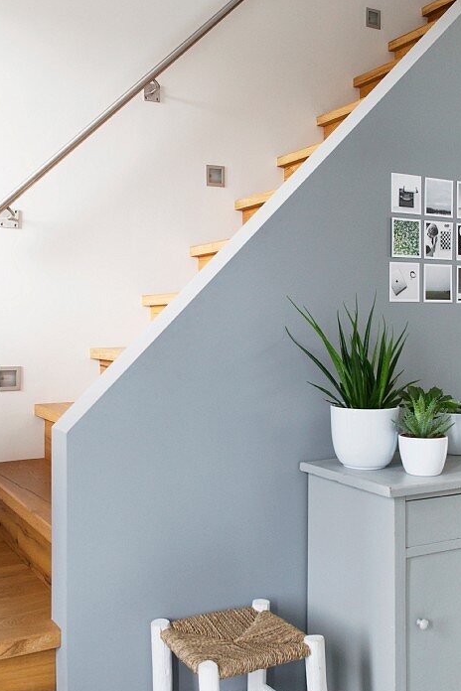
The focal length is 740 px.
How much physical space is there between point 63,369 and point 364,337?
46.5 inches

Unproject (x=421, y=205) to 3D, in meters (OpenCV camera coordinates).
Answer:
(0.56, -0.41, 2.20)

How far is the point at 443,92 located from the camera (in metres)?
2.21

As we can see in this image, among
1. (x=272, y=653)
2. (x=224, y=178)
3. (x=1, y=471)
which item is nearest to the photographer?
(x=272, y=653)

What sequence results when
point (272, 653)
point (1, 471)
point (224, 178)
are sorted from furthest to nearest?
point (224, 178) → point (1, 471) → point (272, 653)

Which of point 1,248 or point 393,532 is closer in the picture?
point 393,532

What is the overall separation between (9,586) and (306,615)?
80 centimetres

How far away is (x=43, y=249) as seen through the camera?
105 inches

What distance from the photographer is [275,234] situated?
1.91 m

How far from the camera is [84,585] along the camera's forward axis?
5.50ft

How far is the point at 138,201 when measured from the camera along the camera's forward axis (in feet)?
9.28

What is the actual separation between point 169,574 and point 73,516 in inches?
11.6

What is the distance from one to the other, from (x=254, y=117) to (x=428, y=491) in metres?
1.91

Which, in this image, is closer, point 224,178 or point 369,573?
point 369,573

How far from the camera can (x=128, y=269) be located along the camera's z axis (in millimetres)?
2823

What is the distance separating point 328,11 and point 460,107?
1273 mm

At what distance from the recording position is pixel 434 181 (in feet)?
7.26

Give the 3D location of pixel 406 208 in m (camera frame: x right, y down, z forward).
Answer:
(0.51, -0.40, 2.16)

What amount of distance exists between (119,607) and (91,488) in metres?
0.29

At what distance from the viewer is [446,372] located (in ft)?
7.47

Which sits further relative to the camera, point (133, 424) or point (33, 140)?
point (33, 140)

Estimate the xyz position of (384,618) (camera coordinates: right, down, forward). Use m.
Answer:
(0.35, 0.63, 1.71)

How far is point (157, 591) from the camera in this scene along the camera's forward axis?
177 centimetres
